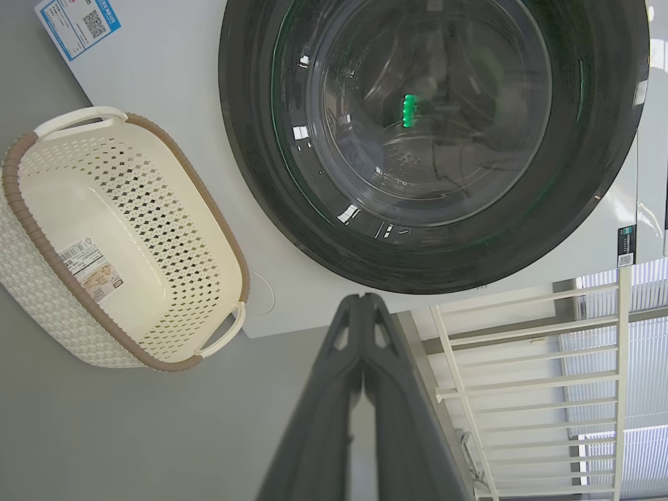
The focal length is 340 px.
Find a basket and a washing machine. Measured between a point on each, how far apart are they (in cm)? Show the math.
Basket: pixel (101, 237), depth: about 43.9 cm
Washing machine: pixel (454, 150), depth: about 43.4 cm
Gap across the image: about 47.7 cm
Depth gap = 43.9 - 43.4 = 0.5 cm
Total distance = sqrt(gap across the image^2 + depth gap^2) = sqrt(47.7^2 + 0.5^2) = 47.7 cm
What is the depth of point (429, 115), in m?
0.42
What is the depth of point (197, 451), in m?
0.50
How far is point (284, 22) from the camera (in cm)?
35.2
